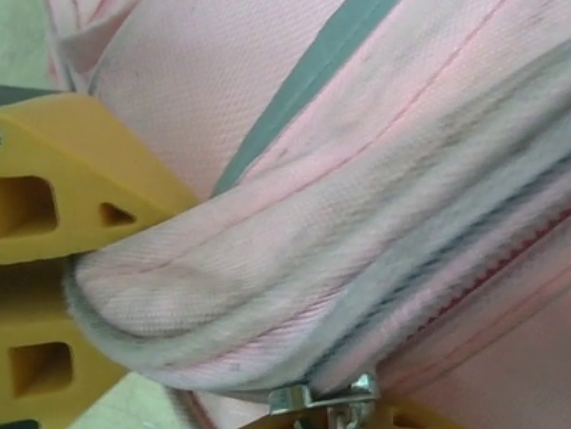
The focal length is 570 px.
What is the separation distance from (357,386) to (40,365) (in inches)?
2.60

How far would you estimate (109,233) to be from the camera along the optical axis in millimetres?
102

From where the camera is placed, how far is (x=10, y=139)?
0.094m

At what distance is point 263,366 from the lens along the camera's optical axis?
0.248 feet

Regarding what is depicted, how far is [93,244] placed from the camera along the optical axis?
10.2cm

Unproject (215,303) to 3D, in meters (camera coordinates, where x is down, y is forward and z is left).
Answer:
(0.013, 0.084, 0.010)

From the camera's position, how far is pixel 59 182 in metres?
0.098

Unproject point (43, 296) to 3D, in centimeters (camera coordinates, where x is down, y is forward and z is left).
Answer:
(1.6, 11.4, 4.6)

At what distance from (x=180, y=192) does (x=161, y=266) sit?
0.070ft

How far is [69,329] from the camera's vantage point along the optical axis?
107 mm

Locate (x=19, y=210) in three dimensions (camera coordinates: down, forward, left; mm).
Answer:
(-1, 102, 45)

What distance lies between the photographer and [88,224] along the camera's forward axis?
0.101m

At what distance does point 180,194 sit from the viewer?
0.115 metres

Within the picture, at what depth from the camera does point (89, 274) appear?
104 mm

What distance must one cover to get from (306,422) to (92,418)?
0.283 metres
